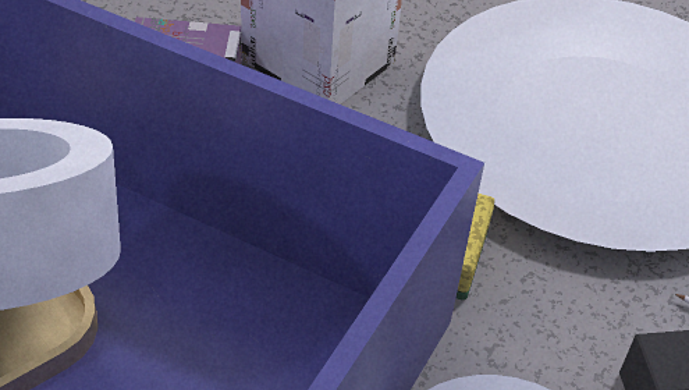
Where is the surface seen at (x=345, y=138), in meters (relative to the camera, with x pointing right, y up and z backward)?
(0.001, 0.026, -0.510)

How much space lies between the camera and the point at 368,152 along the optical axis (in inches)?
20.03

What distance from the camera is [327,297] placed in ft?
1.90

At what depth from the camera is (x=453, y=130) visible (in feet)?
2.17

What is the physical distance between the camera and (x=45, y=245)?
16.89 inches

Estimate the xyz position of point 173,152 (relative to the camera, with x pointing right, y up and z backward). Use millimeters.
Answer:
(-92, 23, -583)

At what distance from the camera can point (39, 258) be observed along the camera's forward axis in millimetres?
429

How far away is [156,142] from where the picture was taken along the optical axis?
0.58m

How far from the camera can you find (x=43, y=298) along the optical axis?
1.426 ft

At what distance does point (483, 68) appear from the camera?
709 millimetres

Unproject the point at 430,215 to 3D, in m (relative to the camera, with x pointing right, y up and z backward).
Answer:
(0.037, -0.009, -0.465)

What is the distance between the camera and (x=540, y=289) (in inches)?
23.46
